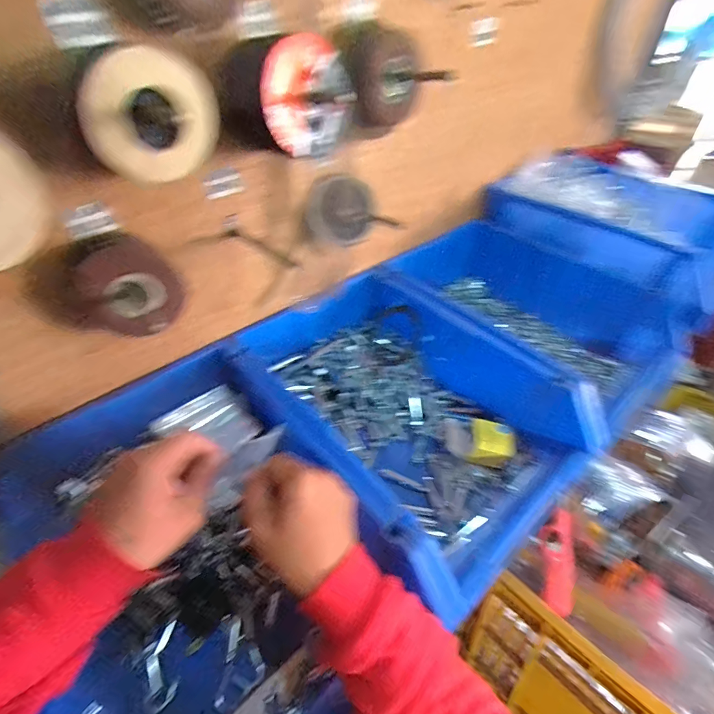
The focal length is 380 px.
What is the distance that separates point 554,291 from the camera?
74.7cm

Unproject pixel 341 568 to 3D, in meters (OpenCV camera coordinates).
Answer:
(-0.012, 0.167, 0.298)

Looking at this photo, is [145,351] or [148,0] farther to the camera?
[145,351]

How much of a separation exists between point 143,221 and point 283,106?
19.1cm

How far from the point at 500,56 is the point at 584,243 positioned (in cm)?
38.4

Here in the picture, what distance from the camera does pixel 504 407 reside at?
0.594 metres

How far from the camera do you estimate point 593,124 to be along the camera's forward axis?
0.870m

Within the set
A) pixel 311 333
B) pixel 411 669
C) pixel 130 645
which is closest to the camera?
pixel 411 669

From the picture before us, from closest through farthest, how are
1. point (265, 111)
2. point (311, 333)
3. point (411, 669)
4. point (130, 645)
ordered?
point (411, 669) → point (265, 111) → point (130, 645) → point (311, 333)

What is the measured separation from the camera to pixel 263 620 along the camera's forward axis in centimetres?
43.0

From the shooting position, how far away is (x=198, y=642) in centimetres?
41.9

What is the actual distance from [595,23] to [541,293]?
0.558 m

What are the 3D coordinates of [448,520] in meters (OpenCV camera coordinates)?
(0.122, 0.218, 0.503)

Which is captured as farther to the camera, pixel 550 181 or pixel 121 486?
pixel 550 181

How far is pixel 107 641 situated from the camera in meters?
0.404

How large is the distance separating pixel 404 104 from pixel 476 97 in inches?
12.75

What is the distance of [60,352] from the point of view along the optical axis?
0.415 m

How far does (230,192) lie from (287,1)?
20.4 centimetres

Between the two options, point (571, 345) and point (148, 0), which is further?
point (571, 345)

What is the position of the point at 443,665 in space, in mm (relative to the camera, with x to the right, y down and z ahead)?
(66, 236, 287)

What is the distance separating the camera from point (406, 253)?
71.1cm

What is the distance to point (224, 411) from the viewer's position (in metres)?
0.565

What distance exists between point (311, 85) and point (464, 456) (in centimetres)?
48.9
